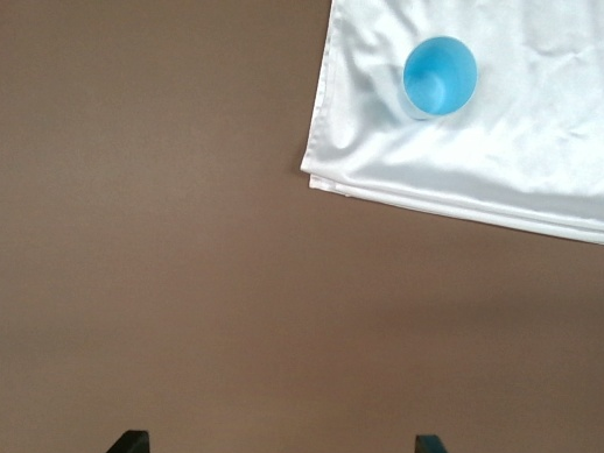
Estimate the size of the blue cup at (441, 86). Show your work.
Actual span ≈ 7.9 cm
Endpoints: (433, 39), (446, 113)
Apparent span = sqrt((446 - 433)^2 + (113 - 39)^2) = 75 px
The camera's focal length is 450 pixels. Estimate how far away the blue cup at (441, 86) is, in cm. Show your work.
Depth = focal length * actual span / apparent span = 450 * 7.9 / 75 = 47.4 cm
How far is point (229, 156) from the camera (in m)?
0.549
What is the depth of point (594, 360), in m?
0.592
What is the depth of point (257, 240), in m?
0.568
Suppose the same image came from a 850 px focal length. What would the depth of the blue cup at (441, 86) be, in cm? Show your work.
Depth = focal length * actual span / apparent span = 850 * 7.9 / 75 = 89.5 cm
